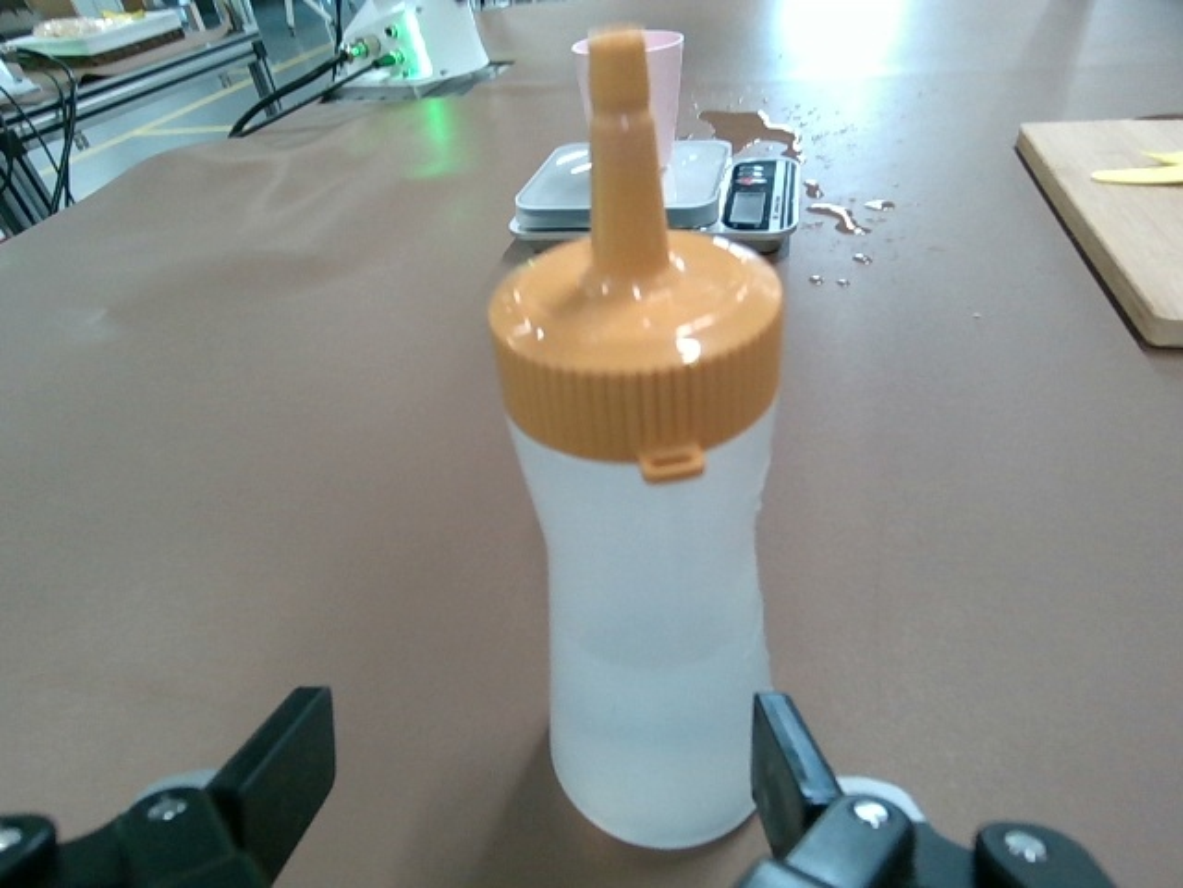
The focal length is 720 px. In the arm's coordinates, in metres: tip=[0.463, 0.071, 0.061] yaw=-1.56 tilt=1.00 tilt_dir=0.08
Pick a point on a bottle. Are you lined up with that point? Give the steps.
Bottle: at (646, 555)
Where the gripper would land if lowered straight down: (585, 827)
Error right in the image ≈ 0.026 m
Error up in the image ≈ 0.002 m
Image right, in the arm's axes = (cos(yaw), sin(yaw)) = (cos(-1.56), sin(-1.56)) = (0.011, -1.000)
Image up, in the arm's axes = (-sin(yaw), cos(yaw)) = (1.000, 0.011)
Move = error right · image right + error up · image up = 0.026 · (0.011, -1.000) + 0.002 · (1.000, 0.011) = (0.002, -0.026) m
Target = tip + move = (0.463, 0.071) + (0.002, -0.026) = (0.465, 0.045) m
Length of the move = √(0.002² + (-0.026)²) = 0.026 m
Lined up (within 0.02 m)? 0.026 ≥ 0.02, so no
